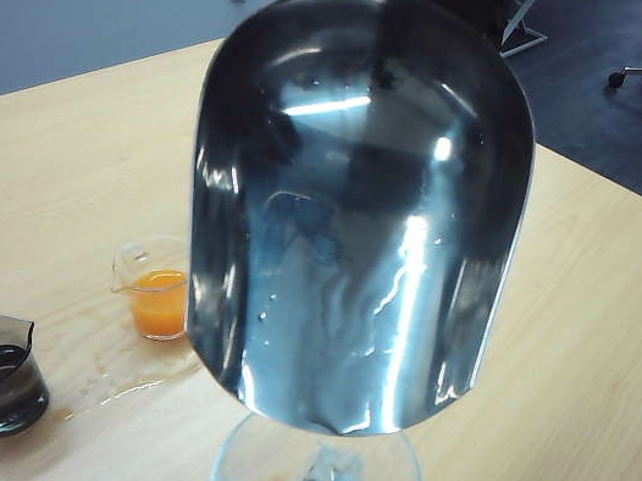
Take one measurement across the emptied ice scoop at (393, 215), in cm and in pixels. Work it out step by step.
True size: about 12.1 cm
Opposite edges: (193, 191), (516, 231)
Apparent size = sqrt((516 - 193)^2 + (231 - 191)^2) = 325 px
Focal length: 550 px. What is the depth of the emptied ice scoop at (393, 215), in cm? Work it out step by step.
Distance from the camera = focal length * true size / apparent size = 550 * 12.1 / 325 = 20.5 cm
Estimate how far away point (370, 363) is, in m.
0.19
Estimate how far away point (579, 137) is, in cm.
244.0
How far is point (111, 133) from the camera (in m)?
0.63
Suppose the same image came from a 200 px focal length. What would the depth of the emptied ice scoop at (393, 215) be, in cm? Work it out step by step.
Distance from the camera = focal length * true size / apparent size = 200 * 12.1 / 325 = 7.4 cm
